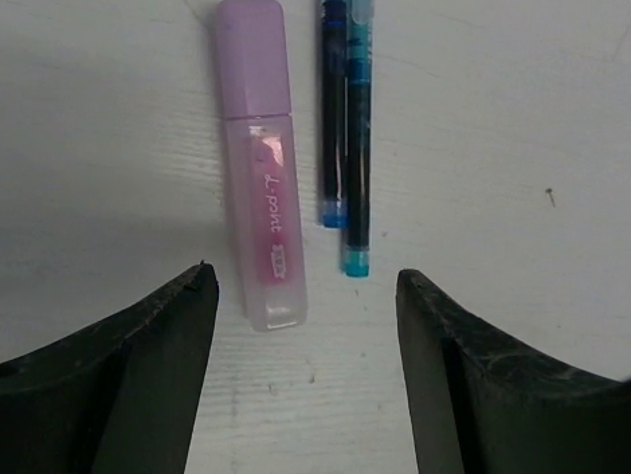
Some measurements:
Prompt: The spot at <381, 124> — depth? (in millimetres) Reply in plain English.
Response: Along the camera's viewing axis, the spot at <381, 124> is 214 millimeters out.

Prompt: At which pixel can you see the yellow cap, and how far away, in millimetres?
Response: This image doesn't seem to have a yellow cap in it.

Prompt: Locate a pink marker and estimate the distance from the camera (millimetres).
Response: <265, 230>, 190 millimeters

